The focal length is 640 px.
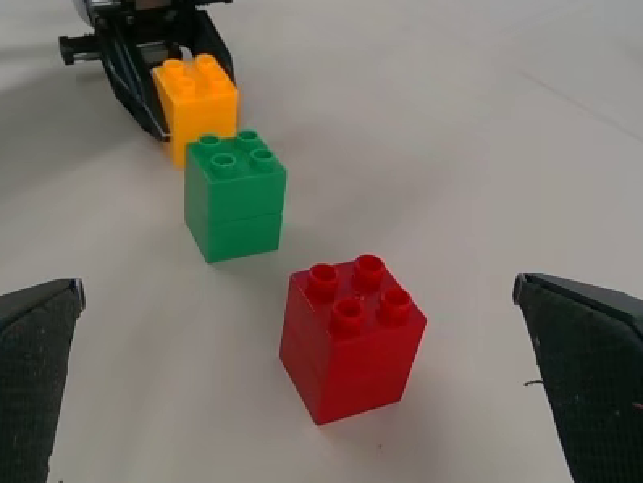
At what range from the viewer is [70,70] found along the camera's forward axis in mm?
375

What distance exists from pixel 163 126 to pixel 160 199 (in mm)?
40

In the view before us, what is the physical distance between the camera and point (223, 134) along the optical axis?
308mm

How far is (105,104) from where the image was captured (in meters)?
0.348

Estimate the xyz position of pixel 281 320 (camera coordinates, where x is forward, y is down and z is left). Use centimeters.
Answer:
(23.8, 3.0, 1.5)

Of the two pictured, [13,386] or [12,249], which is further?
[12,249]

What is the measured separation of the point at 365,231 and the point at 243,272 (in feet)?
0.212

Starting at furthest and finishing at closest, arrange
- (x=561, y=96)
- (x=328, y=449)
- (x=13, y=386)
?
(x=561, y=96), (x=328, y=449), (x=13, y=386)

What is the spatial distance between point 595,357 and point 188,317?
172 millimetres

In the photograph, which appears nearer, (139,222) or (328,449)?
(328,449)

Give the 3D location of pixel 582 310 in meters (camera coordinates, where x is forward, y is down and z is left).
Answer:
(0.087, 0.009, -0.034)

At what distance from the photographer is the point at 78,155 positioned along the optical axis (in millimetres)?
304

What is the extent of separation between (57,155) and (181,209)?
0.074 m

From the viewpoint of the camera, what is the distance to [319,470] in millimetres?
191

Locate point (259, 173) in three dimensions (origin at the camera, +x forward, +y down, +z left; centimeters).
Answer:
(23.8, -2.5, 2.4)

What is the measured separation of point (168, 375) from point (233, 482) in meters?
0.045

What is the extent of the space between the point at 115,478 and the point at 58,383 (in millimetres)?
105

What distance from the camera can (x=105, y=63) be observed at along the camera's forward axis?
0.318 meters

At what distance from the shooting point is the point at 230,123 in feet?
1.003

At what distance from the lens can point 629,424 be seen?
0.077m

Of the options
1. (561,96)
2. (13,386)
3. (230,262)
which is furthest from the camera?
(561,96)

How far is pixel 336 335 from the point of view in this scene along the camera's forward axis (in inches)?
7.05

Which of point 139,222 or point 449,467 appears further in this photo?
point 139,222
